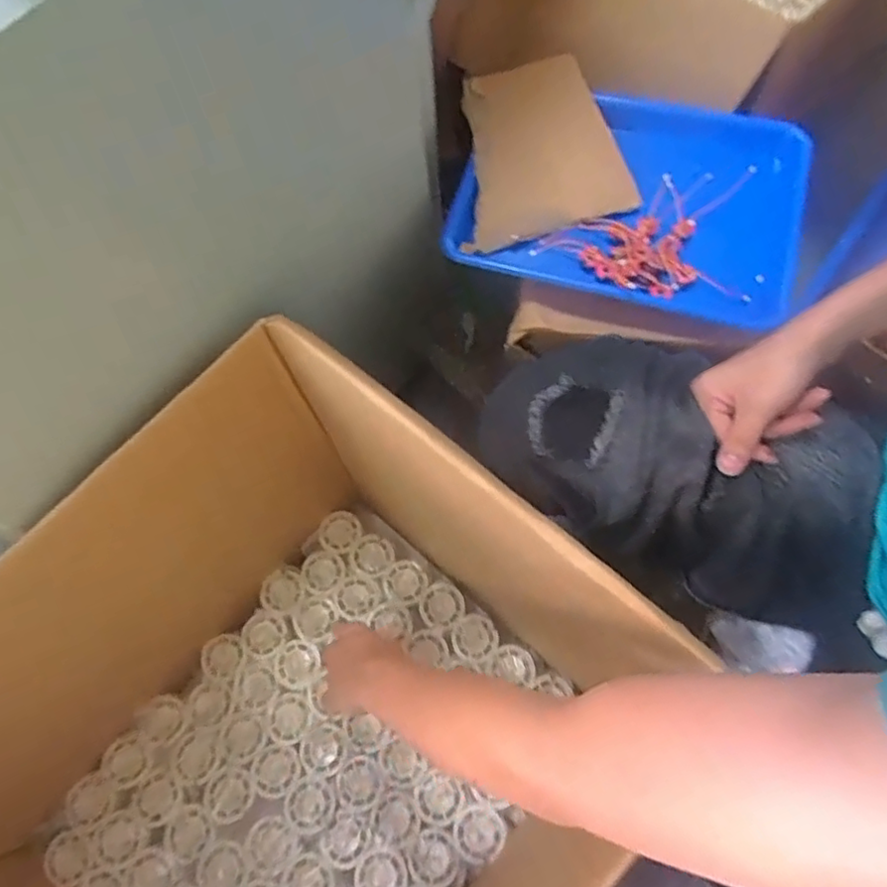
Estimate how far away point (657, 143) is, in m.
0.60
